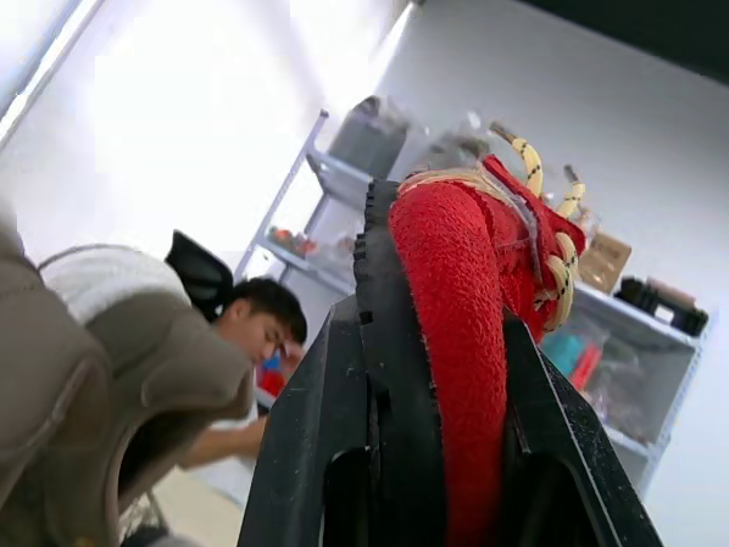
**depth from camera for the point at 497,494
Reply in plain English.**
Its depth is about 57 millimetres.

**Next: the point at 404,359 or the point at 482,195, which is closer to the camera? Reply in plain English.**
The point at 404,359, it seems.

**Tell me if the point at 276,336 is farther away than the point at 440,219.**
Yes

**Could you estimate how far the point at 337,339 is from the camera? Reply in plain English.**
Depth: 70 millimetres.

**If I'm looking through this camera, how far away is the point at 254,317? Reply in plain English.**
I'd say 1146 millimetres.

